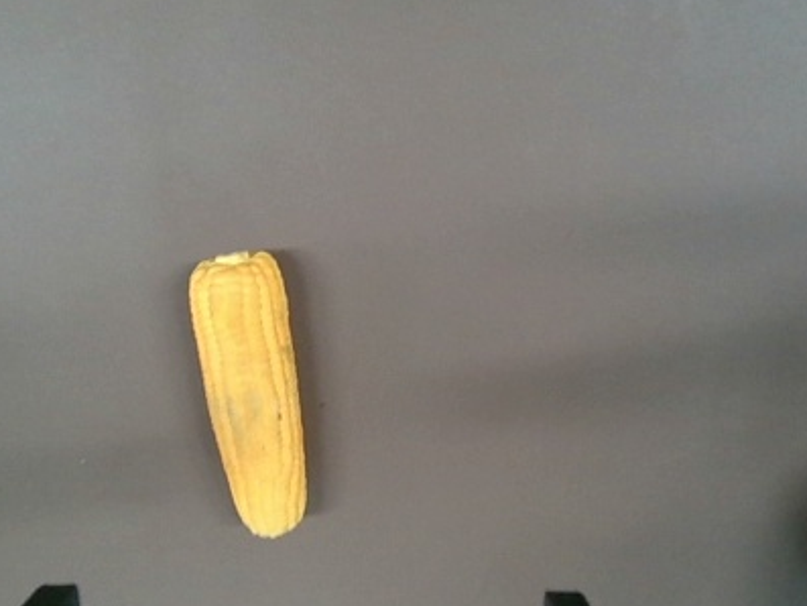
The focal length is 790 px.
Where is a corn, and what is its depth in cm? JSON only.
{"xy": [236, 289], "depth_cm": 39.2}
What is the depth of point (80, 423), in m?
0.46
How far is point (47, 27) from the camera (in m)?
0.40
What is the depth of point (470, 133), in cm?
41.6
